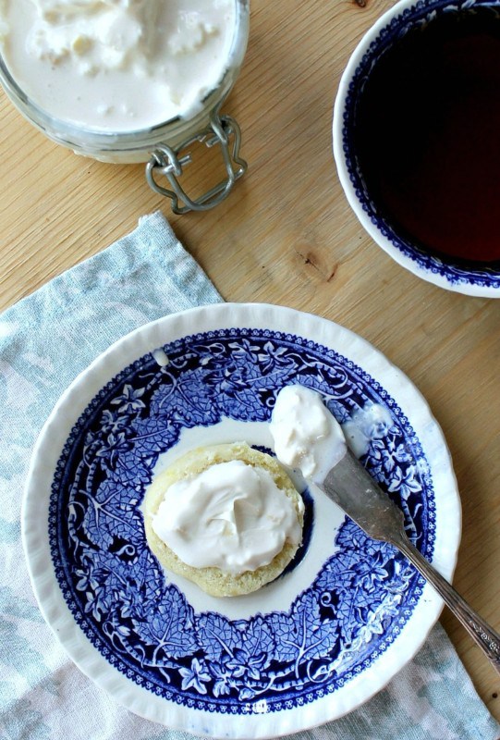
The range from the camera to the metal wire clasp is 39 centimetres.
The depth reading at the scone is 41 centimetres.
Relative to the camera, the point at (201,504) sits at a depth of 42 centimetres.
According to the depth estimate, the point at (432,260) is 38 centimetres from the camera.
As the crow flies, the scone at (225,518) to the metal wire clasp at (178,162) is 12 centimetres.
